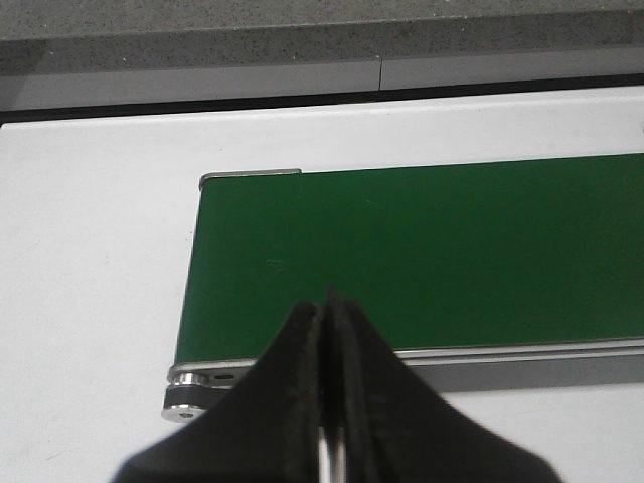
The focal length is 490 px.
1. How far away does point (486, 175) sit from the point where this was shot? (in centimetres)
37.6
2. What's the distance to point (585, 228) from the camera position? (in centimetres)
34.2
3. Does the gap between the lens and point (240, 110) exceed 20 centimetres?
yep
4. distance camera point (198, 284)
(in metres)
0.324
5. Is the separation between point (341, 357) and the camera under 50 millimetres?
nope
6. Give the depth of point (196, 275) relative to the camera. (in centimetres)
32.9
